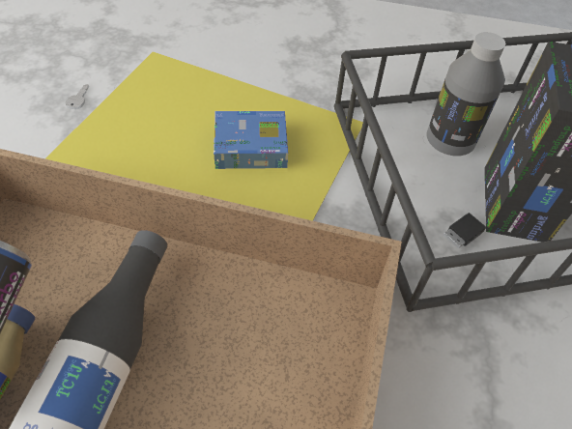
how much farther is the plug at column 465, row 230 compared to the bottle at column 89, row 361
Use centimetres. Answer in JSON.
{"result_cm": 15}
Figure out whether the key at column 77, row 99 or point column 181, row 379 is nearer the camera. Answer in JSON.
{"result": "point column 181, row 379"}
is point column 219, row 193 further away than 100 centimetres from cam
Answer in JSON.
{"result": false}
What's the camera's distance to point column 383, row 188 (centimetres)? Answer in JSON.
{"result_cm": 58}
